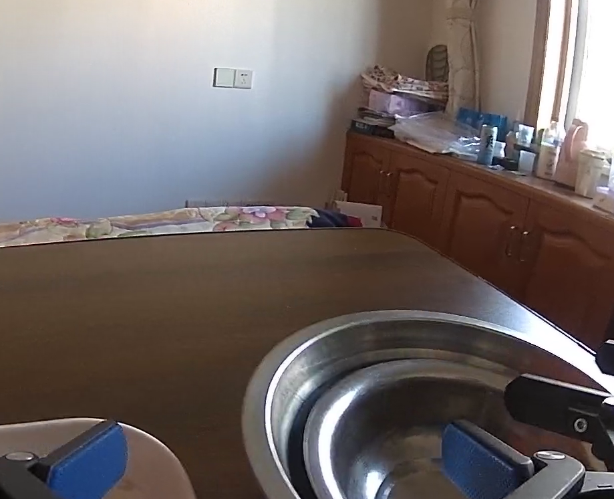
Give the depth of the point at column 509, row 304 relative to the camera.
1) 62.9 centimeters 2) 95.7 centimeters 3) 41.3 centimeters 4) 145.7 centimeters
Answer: 3
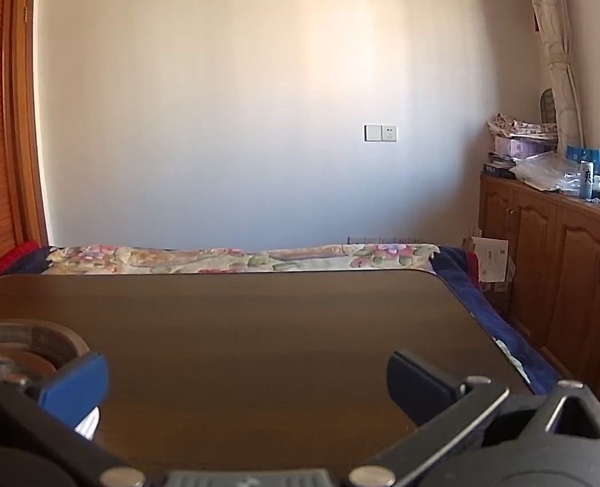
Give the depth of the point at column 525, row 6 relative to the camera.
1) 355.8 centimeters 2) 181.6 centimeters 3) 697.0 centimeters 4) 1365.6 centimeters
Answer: 2
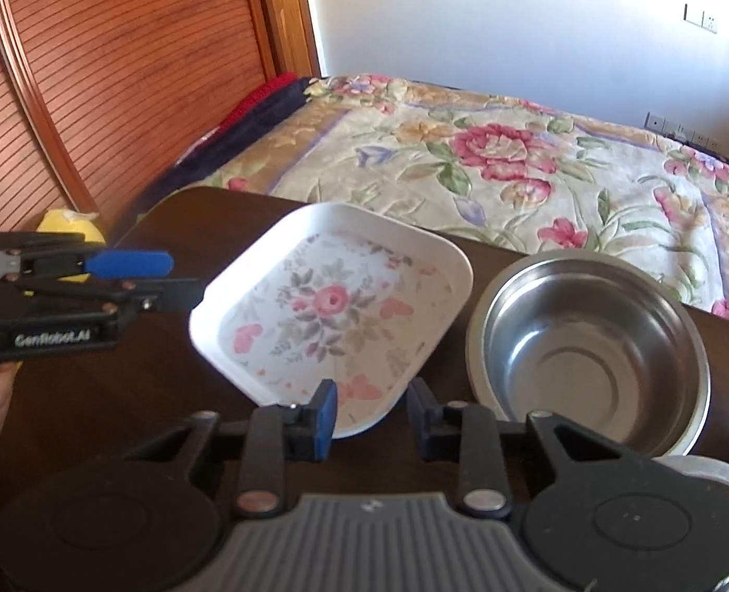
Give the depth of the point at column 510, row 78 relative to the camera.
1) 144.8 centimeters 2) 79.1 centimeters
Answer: 1
